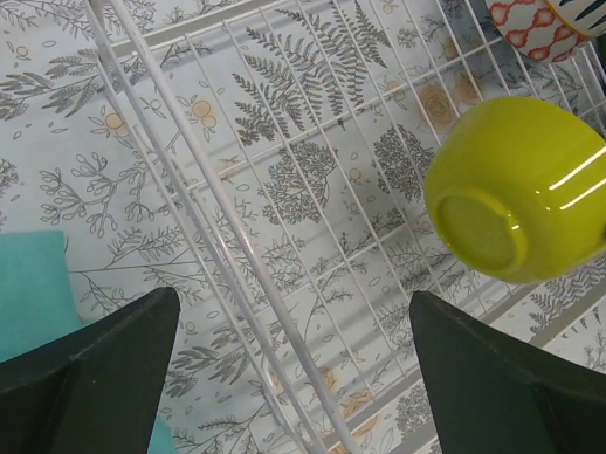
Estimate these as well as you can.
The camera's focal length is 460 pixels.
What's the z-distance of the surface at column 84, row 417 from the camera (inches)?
3.3 in, roughly.

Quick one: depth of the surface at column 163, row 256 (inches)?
Its depth is about 11.8 in.

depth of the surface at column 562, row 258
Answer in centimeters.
23.0 cm, roughly.

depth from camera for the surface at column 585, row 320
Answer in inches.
Roughly 16.3 in from the viewpoint.

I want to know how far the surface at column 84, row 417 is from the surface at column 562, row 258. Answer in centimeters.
Around 22.5 cm, point to point.

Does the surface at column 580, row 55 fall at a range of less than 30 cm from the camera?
Nope.

